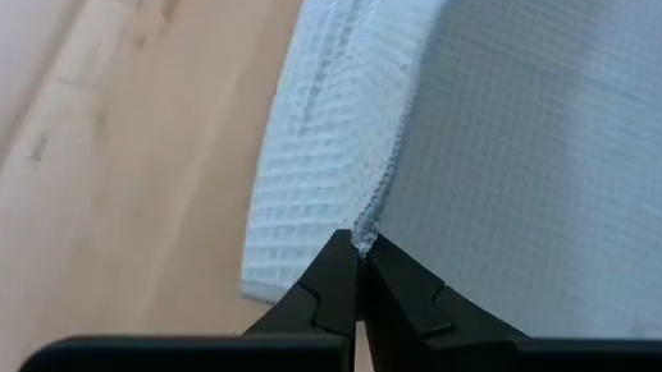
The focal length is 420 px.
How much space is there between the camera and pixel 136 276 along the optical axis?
8.21 inches

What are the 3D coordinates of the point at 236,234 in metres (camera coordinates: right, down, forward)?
(-0.050, 0.025, 0.215)

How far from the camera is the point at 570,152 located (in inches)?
9.65

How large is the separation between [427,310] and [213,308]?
0.164 m

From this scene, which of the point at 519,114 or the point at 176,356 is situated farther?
the point at 519,114

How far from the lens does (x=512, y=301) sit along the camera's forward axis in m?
0.223

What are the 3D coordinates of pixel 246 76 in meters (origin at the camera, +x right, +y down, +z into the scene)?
(-0.048, -0.063, 0.234)

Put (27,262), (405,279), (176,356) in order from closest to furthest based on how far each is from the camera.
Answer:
1. (176,356)
2. (405,279)
3. (27,262)

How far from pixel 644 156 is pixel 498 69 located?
104 millimetres

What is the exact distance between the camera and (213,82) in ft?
0.757

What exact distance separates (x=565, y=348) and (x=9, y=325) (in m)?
0.241

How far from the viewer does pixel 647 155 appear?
0.830 ft

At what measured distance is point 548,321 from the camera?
224 millimetres

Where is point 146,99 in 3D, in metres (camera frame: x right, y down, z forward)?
(-0.101, -0.048, 0.224)

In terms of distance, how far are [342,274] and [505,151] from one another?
190 millimetres

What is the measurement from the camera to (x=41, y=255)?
0.665 ft

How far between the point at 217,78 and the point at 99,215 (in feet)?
0.317

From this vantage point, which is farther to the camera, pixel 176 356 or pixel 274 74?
pixel 274 74

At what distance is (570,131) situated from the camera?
0.248 m

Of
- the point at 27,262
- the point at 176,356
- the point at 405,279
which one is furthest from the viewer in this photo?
the point at 27,262

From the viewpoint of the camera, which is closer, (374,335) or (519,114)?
(374,335)

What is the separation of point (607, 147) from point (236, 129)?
8.62 inches

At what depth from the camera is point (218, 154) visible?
0.223m
